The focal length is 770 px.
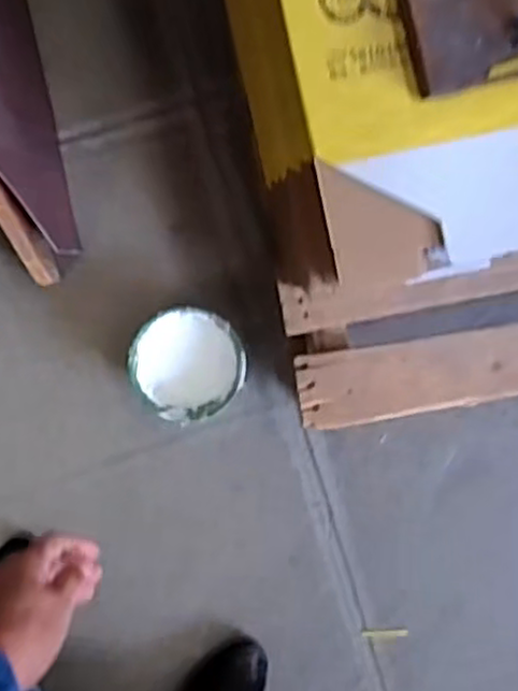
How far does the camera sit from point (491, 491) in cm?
105.0

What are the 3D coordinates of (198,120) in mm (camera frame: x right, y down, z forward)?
(-78, -289, 974)

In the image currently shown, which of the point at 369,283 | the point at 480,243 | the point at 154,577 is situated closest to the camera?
the point at 480,243

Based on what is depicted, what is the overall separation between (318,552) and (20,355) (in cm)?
45.4

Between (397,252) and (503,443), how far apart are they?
0.328 meters

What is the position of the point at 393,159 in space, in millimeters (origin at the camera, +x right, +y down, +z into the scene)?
(117, -161, 659)

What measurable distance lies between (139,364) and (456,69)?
0.488m

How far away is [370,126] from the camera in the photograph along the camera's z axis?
0.652m

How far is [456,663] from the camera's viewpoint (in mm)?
1076

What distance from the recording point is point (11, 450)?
0.976 m

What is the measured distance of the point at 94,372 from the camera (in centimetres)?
96.7

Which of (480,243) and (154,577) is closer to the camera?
(480,243)

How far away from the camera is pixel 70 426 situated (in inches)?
38.27

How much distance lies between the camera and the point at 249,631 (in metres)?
1.014

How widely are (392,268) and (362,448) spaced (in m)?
0.252

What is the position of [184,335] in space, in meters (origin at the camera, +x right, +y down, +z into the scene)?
(-0.088, -0.012, 0.912)

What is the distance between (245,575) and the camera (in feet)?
3.316

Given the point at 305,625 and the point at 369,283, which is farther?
the point at 305,625

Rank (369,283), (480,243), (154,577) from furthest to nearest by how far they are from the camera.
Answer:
1. (154,577)
2. (369,283)
3. (480,243)

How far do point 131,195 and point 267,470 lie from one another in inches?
15.24

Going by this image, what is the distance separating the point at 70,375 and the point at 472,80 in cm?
59.5

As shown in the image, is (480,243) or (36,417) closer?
(480,243)

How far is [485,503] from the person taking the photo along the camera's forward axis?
41.45 inches
